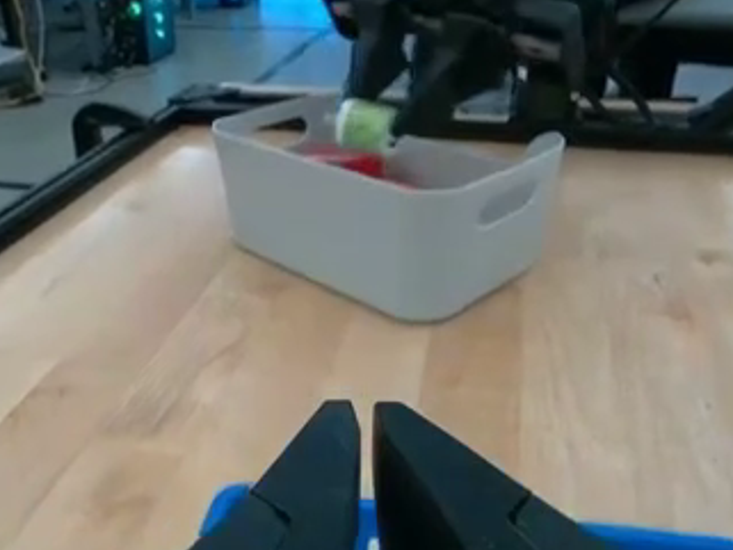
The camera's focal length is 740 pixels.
**Question:** Between point <181, 115> and point <14, 115>, what's the distance, in cm?
**Answer:** 361.5 centimetres

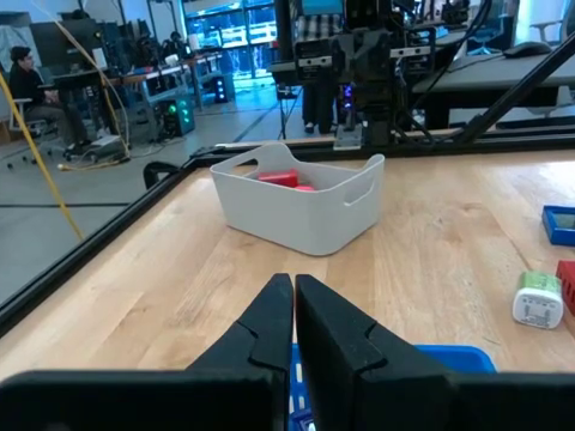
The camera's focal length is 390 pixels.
**Question:** Between point <179, 97> and point <326, 29>, what's the distance, in cm?
**Answer:** 418.1 centimetres

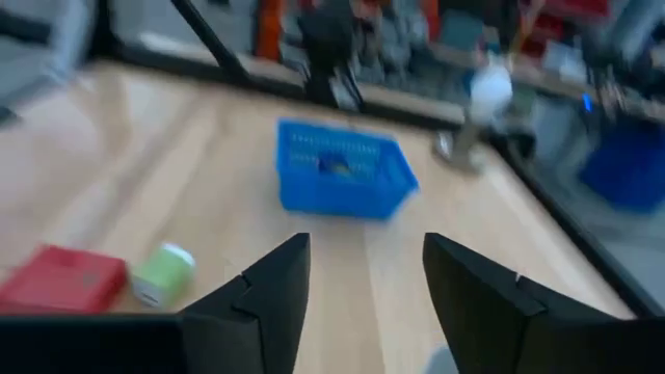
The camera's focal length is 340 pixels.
**Question:** Between point <520, 74> and point <617, 150>, what's the distance, in cm?
**Answer:** 123.0 centimetres

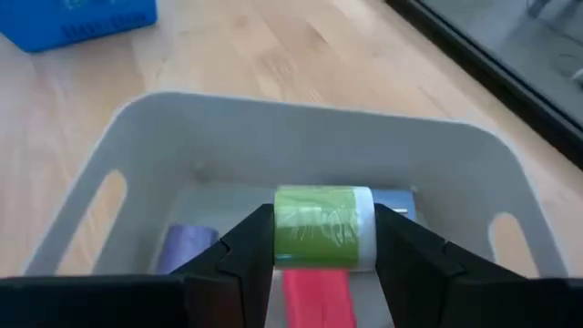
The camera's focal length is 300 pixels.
**Question:** Between point <234, 66> and point <346, 228>, what's the distance, in cm?
**Answer:** 23.5 centimetres

